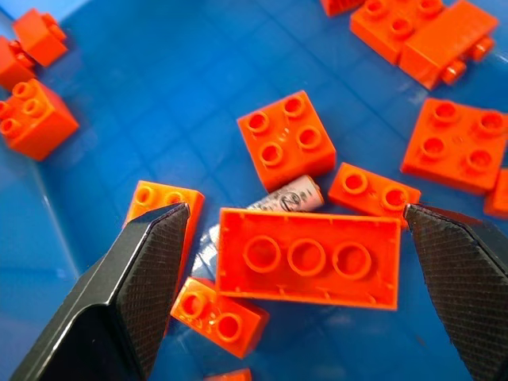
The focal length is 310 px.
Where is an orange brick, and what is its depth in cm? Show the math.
Pixel: (290, 146)
Edge pixels: (271, 104), (302, 175)
Size in pixels = sqrt((302 - 271)^2 + (175 - 104)^2) = 77 px
Real size ≈ 3.6 cm
Depth = focal length * real size / size in pixels = 310 * 3.6 / 77 = 14.5 cm
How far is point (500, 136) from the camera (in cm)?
12.0
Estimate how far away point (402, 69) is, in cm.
15.0
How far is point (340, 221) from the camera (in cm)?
10.8
